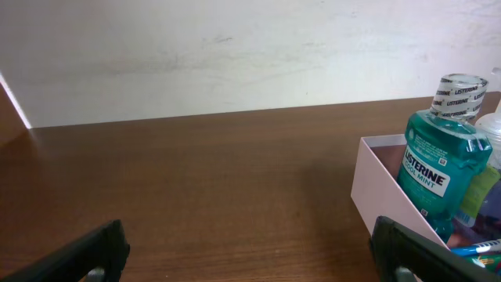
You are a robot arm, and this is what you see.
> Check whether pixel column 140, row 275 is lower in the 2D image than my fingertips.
Yes.
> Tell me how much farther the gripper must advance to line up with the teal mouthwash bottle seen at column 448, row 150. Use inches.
4.7 in along the approach axis.
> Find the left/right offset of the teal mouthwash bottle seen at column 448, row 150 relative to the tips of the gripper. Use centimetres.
17.0 cm to the right, roughly.
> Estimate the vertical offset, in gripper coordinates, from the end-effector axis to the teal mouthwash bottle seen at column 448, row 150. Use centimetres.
The gripper should go 3.0 cm down.
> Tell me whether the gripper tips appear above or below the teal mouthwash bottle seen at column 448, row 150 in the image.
The gripper tips appear below the teal mouthwash bottle seen at column 448, row 150 in the image.
